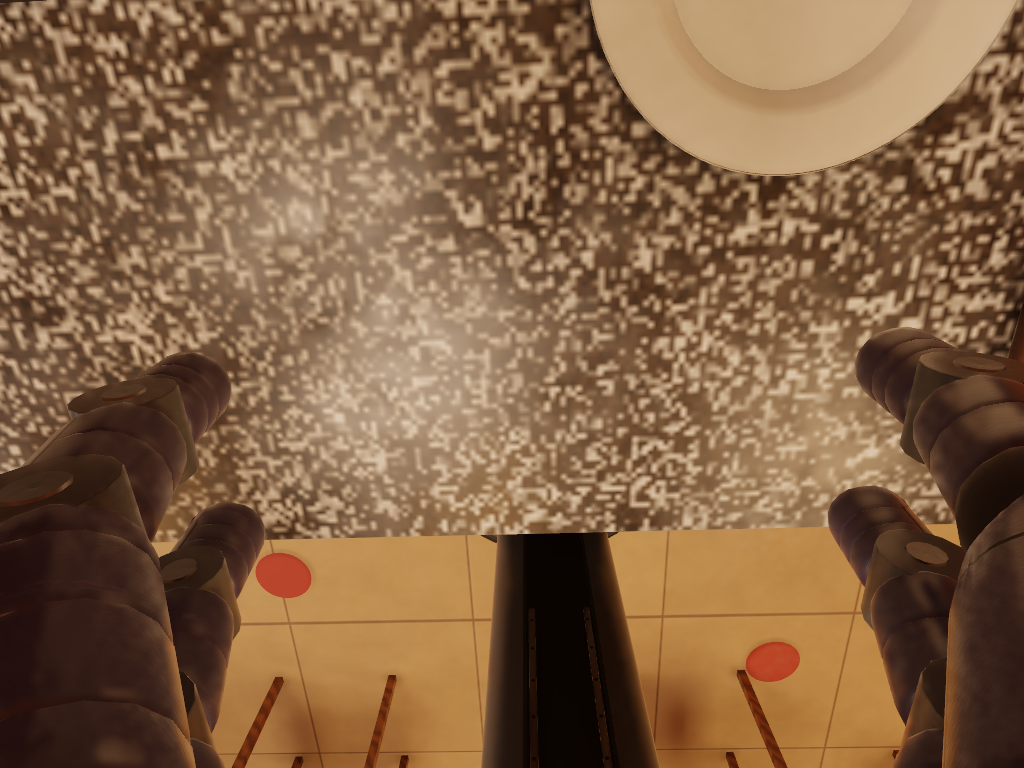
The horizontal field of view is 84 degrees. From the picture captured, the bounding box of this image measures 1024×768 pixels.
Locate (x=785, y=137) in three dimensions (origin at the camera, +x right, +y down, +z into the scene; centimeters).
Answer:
(14.9, -13.4, 31.2)

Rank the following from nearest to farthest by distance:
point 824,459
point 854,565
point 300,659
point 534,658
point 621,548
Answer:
point 854,565, point 824,459, point 534,658, point 621,548, point 300,659

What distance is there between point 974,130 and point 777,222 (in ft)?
0.37

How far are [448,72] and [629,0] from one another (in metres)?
0.10

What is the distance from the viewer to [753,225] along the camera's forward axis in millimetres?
344

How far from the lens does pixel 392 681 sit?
6.466 feet

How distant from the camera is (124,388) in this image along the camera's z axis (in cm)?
11.8

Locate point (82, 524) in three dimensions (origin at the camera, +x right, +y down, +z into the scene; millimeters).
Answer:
(-54, 18, 72)

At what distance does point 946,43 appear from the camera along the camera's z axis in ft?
0.97

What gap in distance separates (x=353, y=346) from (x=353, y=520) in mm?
136

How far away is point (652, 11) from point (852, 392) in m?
0.27

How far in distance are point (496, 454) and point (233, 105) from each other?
266 mm

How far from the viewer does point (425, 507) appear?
42.0cm

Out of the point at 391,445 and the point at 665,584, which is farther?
the point at 665,584

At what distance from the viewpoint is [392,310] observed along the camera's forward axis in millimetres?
367

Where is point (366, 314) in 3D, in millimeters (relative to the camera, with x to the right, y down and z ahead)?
(-94, -45, 369)

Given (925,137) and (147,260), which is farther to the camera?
(147,260)

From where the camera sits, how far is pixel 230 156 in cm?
33.6

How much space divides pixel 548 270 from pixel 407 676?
2.01 metres

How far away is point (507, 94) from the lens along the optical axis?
321 millimetres

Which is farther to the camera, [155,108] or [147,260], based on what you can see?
[147,260]

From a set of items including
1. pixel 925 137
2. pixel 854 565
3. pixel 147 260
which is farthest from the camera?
pixel 147 260

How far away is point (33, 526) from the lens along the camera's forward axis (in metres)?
0.07
